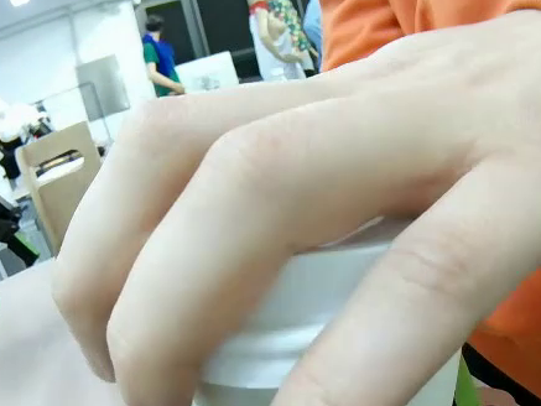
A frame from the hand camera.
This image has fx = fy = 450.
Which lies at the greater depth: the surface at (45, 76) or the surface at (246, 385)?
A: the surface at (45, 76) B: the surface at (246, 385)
A
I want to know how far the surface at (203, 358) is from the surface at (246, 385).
9 mm.
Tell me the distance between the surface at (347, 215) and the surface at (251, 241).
16 mm.
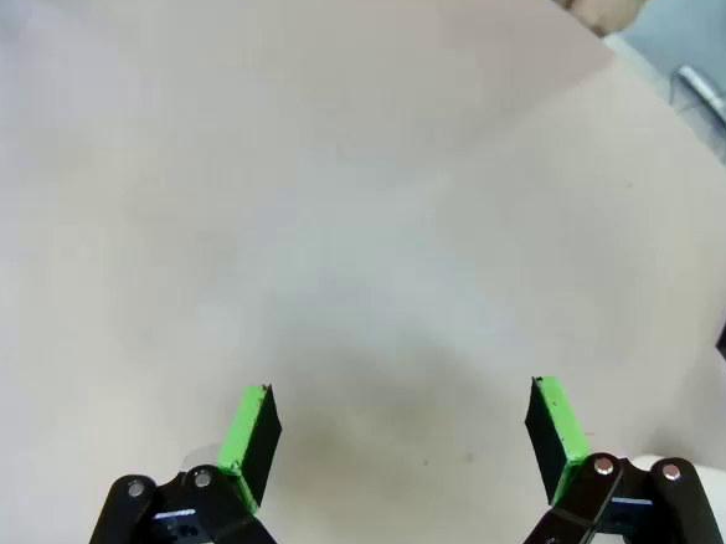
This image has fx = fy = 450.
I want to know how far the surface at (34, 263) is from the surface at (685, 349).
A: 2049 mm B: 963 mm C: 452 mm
C
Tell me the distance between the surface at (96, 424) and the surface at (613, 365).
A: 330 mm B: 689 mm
A
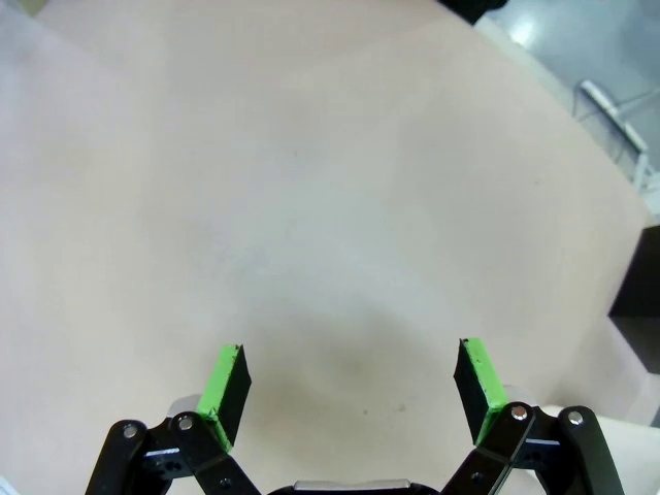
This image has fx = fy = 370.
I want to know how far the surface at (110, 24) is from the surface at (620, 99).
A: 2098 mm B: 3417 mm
A
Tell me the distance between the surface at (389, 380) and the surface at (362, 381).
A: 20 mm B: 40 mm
A
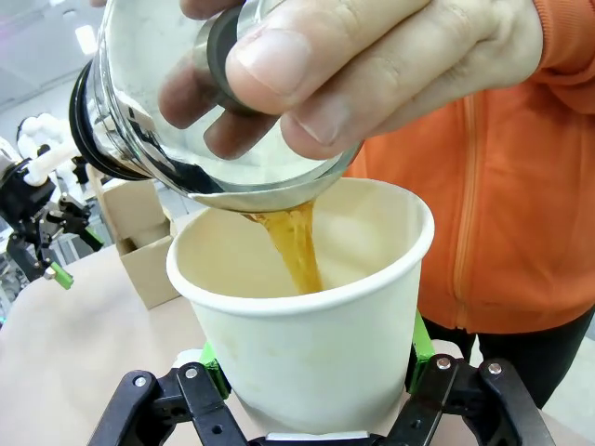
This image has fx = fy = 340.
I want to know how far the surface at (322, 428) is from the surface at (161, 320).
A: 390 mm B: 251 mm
A
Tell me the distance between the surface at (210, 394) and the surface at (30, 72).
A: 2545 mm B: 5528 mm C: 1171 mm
B
